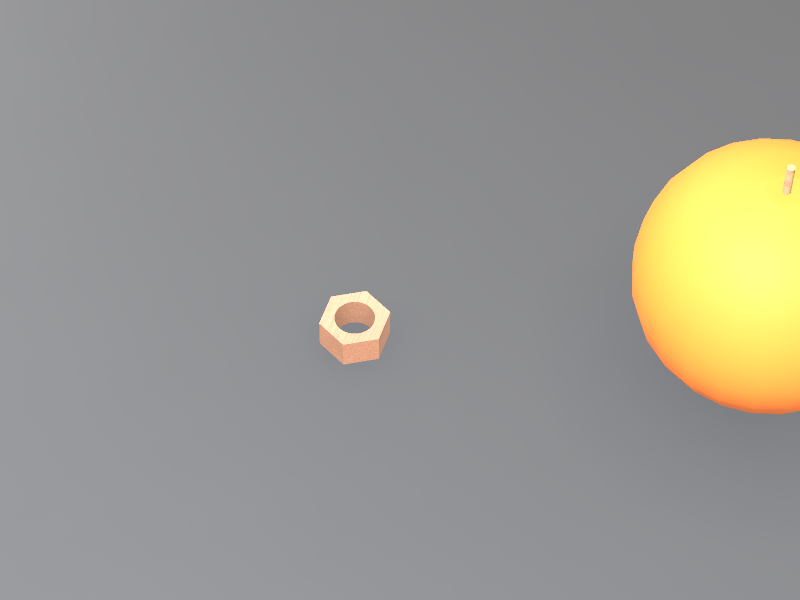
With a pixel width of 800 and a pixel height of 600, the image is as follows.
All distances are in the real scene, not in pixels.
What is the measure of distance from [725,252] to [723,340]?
0.025 m

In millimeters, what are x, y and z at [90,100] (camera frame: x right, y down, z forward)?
(-103, -67, 848)

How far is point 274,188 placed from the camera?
2.704 ft

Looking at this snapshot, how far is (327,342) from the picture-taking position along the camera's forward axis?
779 mm

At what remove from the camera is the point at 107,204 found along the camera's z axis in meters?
0.819

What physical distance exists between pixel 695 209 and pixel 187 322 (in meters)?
0.166

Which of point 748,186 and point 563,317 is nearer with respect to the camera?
point 748,186

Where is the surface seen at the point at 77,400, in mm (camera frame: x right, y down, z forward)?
(-98, 31, 770)

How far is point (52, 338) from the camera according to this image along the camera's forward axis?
0.785m

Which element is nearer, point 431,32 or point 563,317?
point 563,317

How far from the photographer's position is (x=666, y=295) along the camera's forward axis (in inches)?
28.74

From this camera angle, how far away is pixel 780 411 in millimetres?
744

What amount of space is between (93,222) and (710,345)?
0.692ft

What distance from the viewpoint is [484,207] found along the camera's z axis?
819 mm

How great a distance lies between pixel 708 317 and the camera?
721 millimetres

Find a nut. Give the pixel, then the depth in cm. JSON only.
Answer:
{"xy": [351, 313], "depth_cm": 78.6}

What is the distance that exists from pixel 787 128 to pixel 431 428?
17.1cm

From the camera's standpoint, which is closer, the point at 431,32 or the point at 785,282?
the point at 785,282
